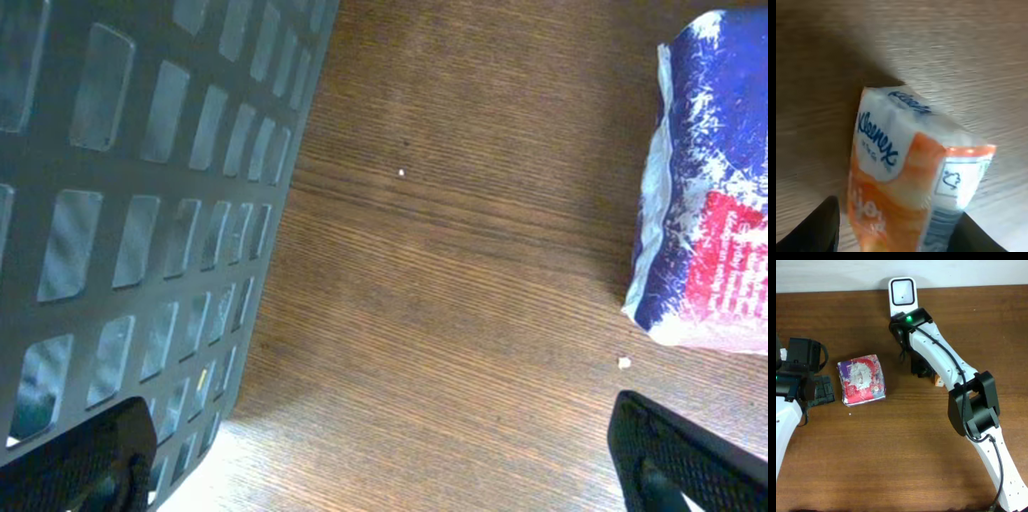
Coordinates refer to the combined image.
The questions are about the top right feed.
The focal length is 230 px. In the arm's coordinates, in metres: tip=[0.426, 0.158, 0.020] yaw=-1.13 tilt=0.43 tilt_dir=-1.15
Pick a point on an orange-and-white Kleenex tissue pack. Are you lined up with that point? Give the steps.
Orange-and-white Kleenex tissue pack: pixel (904, 175)
Going straight down, the gripper lands at: (884, 208)
Error right in the image ≈ 0.000 m
Error up in the image ≈ 0.028 m
Image right, in the arm's axes = (cos(yaw), sin(yaw)) = (cos(-1.13), sin(-1.13)) = (0.427, -0.904)
Image up, in the arm's axes = (-sin(yaw), cos(yaw)) = (0.904, 0.427)
Move = error right · image right + error up · image up = 0.000 · (0.427, -0.904) + 0.028 · (0.904, 0.427) = (0.025, 0.012) m
Goal = tip + move = (0.426, 0.158) + (0.025, 0.012) = (0.451, 0.170) m
Distance to move = √(0.025² + 0.012²) = 0.028 m
Lined up (within 0.02 m)? 0.028 ≥ 0.02, so no
